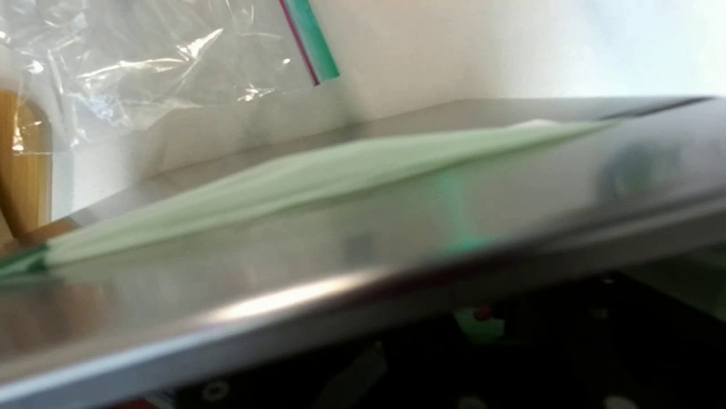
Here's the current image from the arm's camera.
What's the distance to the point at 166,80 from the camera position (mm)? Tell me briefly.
In this image, the depth of the point at 166,80 is roughly 218 mm.

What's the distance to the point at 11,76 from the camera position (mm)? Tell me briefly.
In this image, the depth of the point at 11,76 is roughly 217 mm.

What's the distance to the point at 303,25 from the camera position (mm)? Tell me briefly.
In this image, the depth of the point at 303,25 is roughly 214 mm.

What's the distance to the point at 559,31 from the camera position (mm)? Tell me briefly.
In this image, the depth of the point at 559,31 is roughly 248 mm.

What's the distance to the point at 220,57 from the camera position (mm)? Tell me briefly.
In this image, the depth of the point at 220,57 is roughly 218 mm.

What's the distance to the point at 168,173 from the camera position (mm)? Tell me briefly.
In this image, the depth of the point at 168,173 is roughly 234 mm.

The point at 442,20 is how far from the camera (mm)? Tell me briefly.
Seen from the camera, the point at 442,20 lies at a depth of 239 mm.

